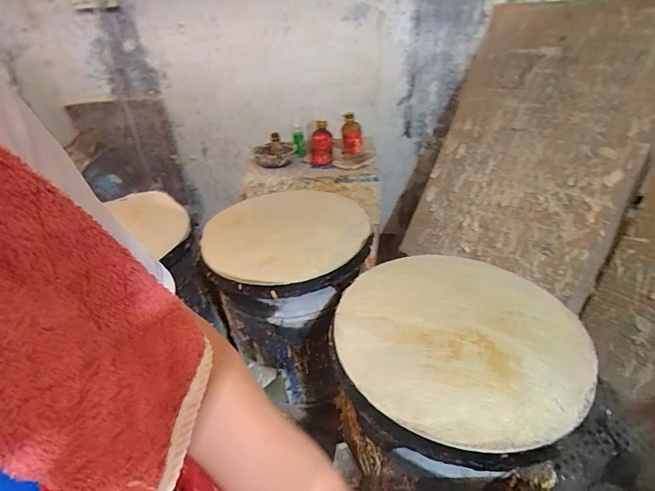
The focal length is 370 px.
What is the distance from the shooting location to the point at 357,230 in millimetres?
799

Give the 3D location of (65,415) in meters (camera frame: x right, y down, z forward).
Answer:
(-0.116, 0.075, 0.164)

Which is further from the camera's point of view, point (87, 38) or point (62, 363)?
point (87, 38)

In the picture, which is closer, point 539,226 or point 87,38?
point 539,226

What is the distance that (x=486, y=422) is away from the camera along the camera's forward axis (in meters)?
0.468

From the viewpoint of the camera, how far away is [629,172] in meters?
0.971

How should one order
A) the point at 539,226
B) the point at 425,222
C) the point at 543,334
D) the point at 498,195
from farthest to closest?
the point at 425,222 → the point at 498,195 → the point at 539,226 → the point at 543,334

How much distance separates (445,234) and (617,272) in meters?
0.509

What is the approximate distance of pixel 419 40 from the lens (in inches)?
53.24

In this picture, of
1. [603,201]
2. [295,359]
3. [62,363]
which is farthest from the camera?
[603,201]

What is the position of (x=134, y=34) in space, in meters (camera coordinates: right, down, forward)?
(-0.796, -0.872, 1.534)

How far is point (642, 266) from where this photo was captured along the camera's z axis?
3.358 feet

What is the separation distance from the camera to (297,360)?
0.870m

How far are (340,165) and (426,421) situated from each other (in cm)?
86.1

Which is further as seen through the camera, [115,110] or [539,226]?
[115,110]

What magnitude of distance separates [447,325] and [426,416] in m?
0.159

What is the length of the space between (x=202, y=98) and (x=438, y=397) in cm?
159.1

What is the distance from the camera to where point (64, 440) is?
0.164 meters

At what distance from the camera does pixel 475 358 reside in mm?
542

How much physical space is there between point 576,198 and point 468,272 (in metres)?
0.553

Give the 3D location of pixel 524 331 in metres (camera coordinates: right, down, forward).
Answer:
(0.310, 0.135, 0.582)

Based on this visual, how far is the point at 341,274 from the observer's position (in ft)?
2.452

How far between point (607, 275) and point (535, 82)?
63.5 centimetres
